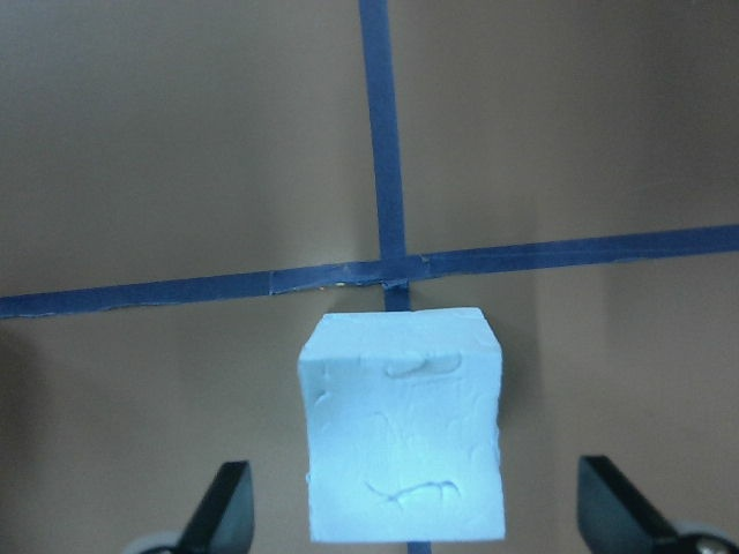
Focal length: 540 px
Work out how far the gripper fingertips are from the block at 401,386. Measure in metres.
~0.027 m
